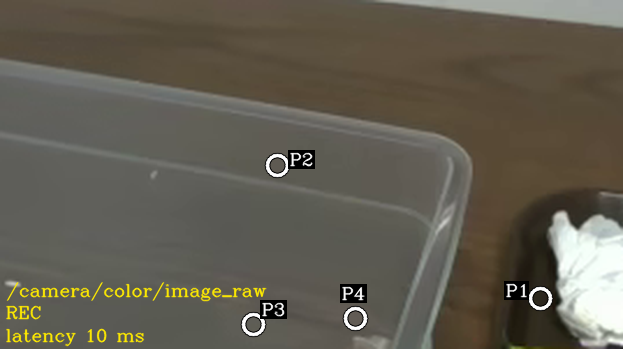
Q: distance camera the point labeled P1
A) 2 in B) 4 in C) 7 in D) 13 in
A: D) 13 in
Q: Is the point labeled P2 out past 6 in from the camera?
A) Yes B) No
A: A) Yes
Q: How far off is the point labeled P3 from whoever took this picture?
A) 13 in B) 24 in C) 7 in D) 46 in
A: A) 13 in
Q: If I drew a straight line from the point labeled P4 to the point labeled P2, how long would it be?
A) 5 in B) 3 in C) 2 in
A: B) 3 in
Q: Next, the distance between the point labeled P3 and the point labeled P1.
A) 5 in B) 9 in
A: A) 5 in
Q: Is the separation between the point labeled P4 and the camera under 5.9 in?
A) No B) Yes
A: A) No
